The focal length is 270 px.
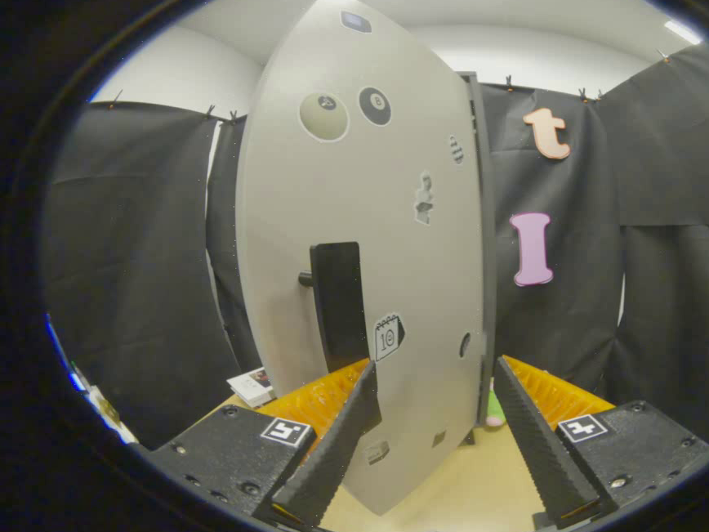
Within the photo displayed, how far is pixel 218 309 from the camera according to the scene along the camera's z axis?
1172 mm

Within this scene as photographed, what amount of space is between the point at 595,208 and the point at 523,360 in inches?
30.06

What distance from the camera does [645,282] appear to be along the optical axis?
20.80 inches

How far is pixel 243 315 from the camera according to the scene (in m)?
1.13

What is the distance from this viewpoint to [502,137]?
2.525 ft

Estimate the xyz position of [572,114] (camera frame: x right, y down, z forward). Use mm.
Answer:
(812, -734, 631)

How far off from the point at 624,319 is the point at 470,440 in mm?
850

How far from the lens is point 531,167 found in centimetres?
74.7

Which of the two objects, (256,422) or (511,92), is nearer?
(256,422)

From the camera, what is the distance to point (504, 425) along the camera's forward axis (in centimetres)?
52.4

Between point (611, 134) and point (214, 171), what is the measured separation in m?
1.79

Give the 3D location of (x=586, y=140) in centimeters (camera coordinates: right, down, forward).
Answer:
(85.0, -59.1, 63.4)

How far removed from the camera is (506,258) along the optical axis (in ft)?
2.71

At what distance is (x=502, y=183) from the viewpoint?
793 mm

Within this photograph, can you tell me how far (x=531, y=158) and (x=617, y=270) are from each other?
623mm

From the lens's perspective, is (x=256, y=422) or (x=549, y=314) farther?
(x=549, y=314)

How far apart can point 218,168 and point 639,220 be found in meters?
1.84

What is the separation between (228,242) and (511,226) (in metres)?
1.17

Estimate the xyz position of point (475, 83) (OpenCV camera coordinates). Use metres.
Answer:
(0.187, -0.384, 0.339)

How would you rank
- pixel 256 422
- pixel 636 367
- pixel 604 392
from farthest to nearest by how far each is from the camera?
1. pixel 604 392
2. pixel 636 367
3. pixel 256 422

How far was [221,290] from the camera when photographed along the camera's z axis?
1.15 m

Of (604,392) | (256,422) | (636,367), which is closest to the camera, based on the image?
(256,422)
